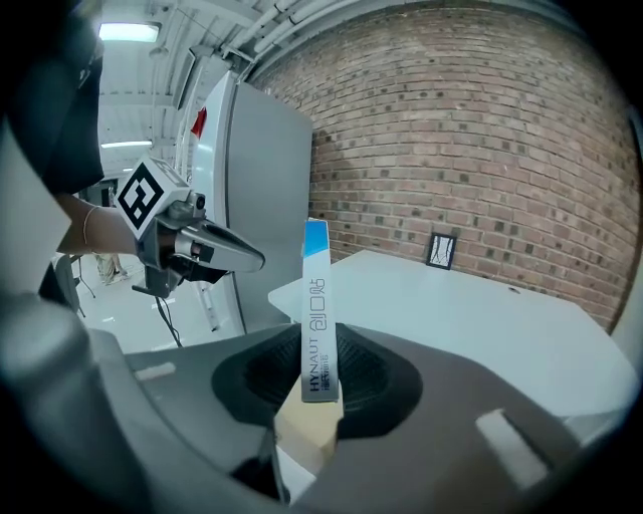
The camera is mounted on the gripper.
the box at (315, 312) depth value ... 4in
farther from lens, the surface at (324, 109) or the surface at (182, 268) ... the surface at (324, 109)
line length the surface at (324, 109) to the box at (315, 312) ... 46in
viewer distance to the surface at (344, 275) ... 20in
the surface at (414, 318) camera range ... 12in
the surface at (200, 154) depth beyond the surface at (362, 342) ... 18in
